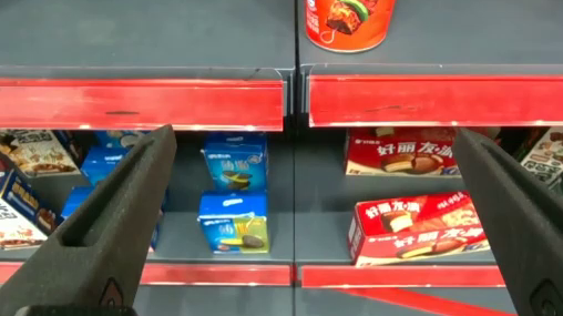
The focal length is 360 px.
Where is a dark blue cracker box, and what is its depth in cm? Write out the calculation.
Location: (234, 151)
Edges: (206, 161), (266, 161)
Apparent size = 266 − 206 = 60 px
Physical size ≈ 9.9 cm
Distance = focal length × physical size ÷ apparent size = 360 × 9.9 ÷ 60 = 59.4 cm
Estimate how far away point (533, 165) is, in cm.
63.9
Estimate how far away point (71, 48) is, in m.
0.294
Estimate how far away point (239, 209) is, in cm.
52.5
